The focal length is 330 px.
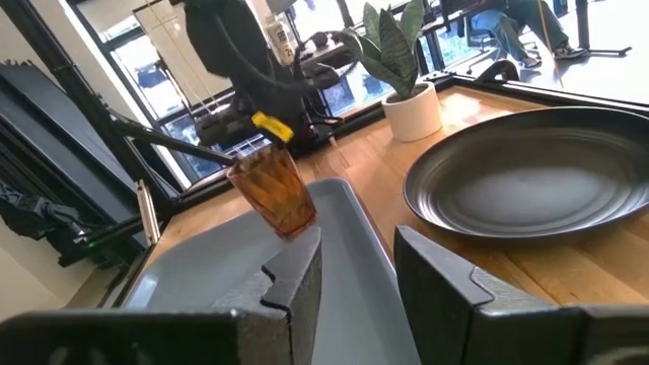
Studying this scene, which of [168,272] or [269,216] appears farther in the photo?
[168,272]

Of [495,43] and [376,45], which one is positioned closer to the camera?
[376,45]

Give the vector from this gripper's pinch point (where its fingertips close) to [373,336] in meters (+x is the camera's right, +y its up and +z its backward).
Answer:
(0.027, -0.114, -0.175)

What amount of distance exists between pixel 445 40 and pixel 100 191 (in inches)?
118.58

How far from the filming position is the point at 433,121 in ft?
1.908

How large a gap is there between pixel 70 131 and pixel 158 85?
124.1 centimetres

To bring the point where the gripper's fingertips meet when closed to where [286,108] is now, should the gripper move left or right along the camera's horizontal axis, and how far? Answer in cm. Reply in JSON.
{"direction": "left", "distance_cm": 6.3}

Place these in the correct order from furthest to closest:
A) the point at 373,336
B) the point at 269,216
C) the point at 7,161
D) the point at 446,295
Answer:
1. the point at 7,161
2. the point at 269,216
3. the point at 373,336
4. the point at 446,295

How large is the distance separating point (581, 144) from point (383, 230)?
24.6 centimetres

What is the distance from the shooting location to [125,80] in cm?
314.3

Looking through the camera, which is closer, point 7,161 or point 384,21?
point 384,21

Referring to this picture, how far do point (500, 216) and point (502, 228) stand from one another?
0.022 metres

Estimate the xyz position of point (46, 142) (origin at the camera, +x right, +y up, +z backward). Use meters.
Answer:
(-1.774, 0.254, -2.029)

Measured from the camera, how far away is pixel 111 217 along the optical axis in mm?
2223

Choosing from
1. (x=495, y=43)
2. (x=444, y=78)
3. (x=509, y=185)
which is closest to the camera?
(x=509, y=185)

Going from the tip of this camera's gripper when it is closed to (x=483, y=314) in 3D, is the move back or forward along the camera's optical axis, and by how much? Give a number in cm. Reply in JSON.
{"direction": "back", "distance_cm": 5.2}

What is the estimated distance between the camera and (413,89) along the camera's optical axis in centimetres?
58.3

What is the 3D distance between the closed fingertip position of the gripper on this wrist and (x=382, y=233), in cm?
30.1

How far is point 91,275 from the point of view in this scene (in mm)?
2438

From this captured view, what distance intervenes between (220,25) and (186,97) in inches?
121.60

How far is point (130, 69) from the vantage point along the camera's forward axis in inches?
123.92

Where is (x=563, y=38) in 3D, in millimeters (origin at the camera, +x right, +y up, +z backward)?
(1883, 1175, -2634)

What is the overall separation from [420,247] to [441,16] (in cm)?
302.8

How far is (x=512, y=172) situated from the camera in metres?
0.399

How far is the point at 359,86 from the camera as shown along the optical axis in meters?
2.862

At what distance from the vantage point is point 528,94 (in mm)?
544

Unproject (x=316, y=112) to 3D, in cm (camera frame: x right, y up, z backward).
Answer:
(-3.2, 16.9, -78.5)
